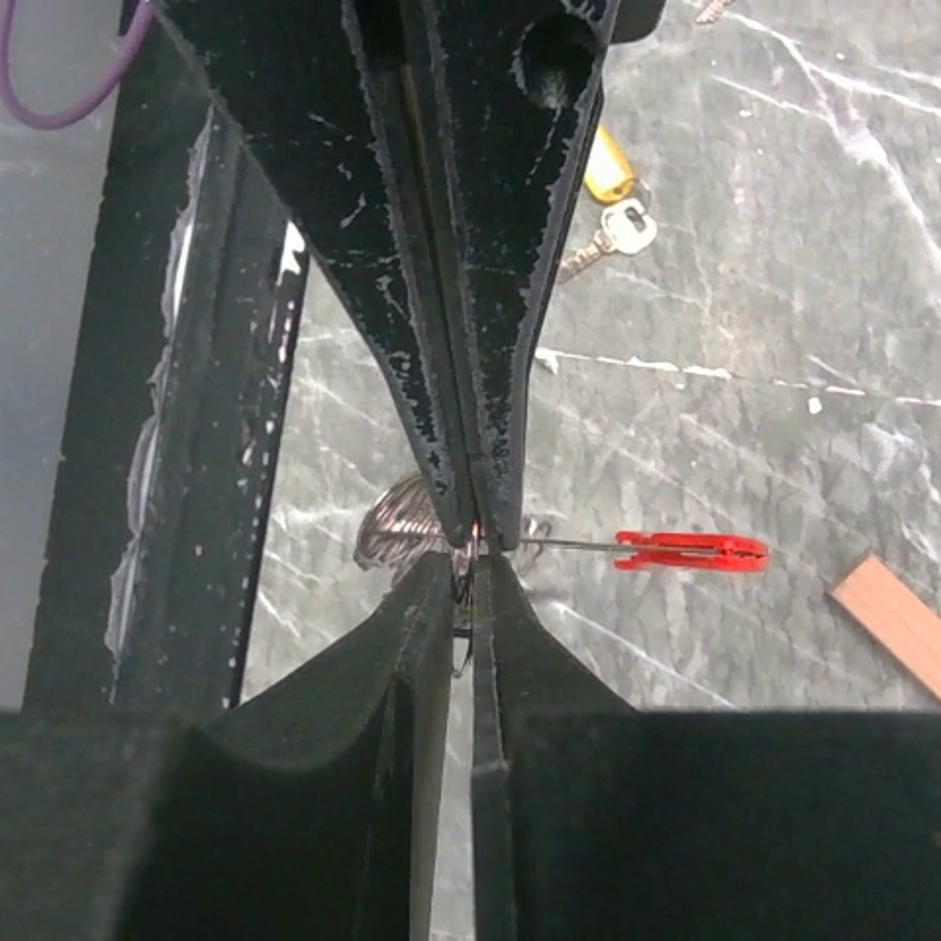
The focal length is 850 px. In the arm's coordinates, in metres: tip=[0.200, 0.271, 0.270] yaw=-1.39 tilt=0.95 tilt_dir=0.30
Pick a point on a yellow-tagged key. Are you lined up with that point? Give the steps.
Yellow-tagged key: at (608, 177)
Where the gripper would land if lowered vertically: (576, 541)
Offset right in the picture ≈ 0.017 m
Offset up in the picture ≈ 0.174 m
Picture right, in the arm's axes = (cos(yaw), sin(yaw)) = (cos(-1.39), sin(-1.39)) = (0.180, -0.984)
Picture up, in the arm's axes = (-sin(yaw), cos(yaw)) = (0.984, 0.180)
Move = offset right · picture right + offset up · picture up = 0.017 · (0.180, -0.984) + 0.174 · (0.984, 0.180) = (0.174, 0.015) m
Target = tip + move = (0.200, 0.271) + (0.174, 0.015) = (0.374, 0.286) m
Distance to move = √(0.174² + 0.015²) = 0.175 m
Lined up (within 0.02 m)? 0.175 ≥ 0.02, so no
